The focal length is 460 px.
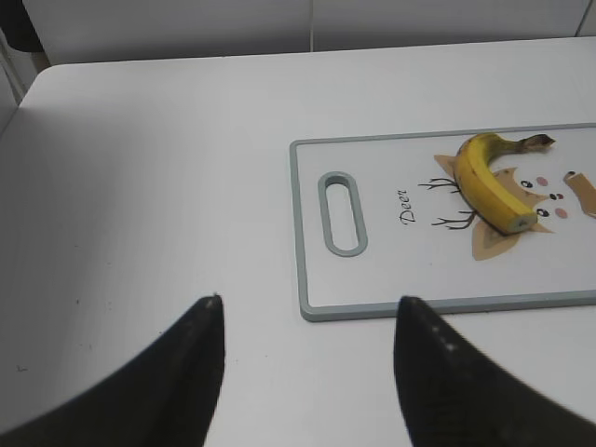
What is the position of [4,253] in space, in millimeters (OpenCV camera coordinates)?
(-285, 42, 444)

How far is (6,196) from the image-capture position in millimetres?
496

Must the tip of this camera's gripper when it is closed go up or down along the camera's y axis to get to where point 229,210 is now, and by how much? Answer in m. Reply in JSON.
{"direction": "up", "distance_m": 0.031}

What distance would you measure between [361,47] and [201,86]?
0.260 metres

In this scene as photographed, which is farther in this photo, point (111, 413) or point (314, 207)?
point (314, 207)

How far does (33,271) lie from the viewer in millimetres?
429

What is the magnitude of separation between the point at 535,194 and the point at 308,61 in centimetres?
35.5

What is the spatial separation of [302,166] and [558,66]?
1.302ft

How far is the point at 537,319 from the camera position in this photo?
0.383m

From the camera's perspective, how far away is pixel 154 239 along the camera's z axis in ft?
1.473

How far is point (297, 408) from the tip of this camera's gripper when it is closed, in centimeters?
24.7

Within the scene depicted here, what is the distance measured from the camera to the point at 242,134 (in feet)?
1.814

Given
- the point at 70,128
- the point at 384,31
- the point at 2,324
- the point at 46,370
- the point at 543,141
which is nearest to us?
the point at 46,370

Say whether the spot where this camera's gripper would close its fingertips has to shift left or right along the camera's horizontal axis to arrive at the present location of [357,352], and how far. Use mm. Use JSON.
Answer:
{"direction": "right", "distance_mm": 43}

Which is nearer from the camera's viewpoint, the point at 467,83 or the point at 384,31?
the point at 467,83

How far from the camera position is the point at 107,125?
1.880 ft

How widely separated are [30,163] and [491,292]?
0.509 meters

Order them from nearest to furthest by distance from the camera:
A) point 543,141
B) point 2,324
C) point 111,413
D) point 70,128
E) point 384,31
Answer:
point 111,413
point 2,324
point 543,141
point 70,128
point 384,31

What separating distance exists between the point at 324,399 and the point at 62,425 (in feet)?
0.998

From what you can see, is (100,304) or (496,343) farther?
(100,304)

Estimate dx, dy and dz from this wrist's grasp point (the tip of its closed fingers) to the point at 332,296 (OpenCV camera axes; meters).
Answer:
(0.026, 0.043, 0.274)

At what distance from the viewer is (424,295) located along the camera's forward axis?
0.394 m

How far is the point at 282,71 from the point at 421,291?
1.268 feet

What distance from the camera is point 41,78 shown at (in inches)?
25.62

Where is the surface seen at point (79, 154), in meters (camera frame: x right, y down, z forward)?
(-0.258, -0.065, 0.538)

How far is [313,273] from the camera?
1.349 ft

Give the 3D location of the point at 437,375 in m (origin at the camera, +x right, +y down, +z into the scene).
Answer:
(0.026, 0.032, 0.089)
